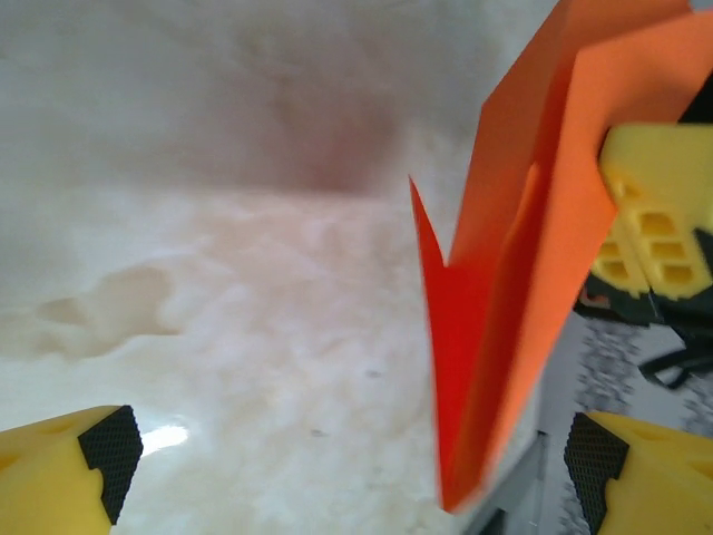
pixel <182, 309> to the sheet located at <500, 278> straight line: 11 cm
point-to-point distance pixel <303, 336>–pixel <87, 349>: 10 cm
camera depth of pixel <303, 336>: 21 cm
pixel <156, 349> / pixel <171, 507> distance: 6 cm
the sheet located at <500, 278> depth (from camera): 12 cm
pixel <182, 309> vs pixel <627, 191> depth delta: 2 cm
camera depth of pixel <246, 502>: 20 cm
